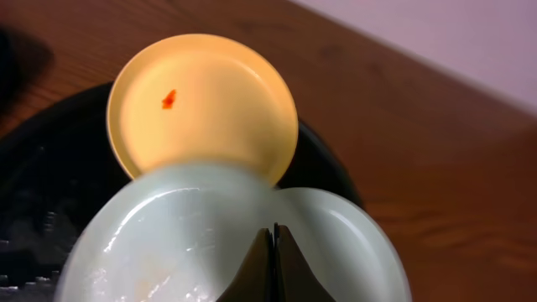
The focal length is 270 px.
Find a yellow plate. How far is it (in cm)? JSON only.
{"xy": [228, 122], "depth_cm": 29.2}
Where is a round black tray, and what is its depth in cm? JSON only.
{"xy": [62, 175], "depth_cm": 23.4}
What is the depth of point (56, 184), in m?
0.229
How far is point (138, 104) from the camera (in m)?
0.261
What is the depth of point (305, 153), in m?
0.323
